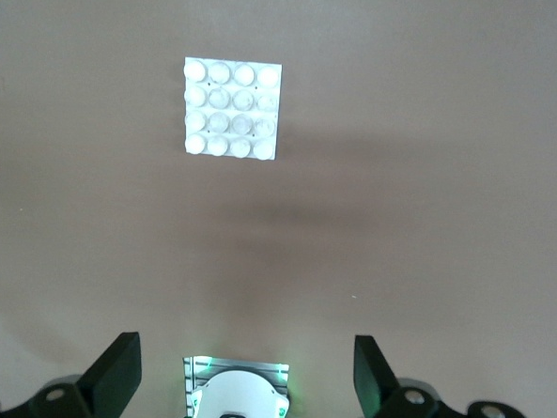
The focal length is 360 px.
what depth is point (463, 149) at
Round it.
50 centimetres
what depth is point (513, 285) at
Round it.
58 centimetres
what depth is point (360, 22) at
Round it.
45 centimetres
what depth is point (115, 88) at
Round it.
50 centimetres
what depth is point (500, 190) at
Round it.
52 centimetres
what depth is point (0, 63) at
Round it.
49 centimetres
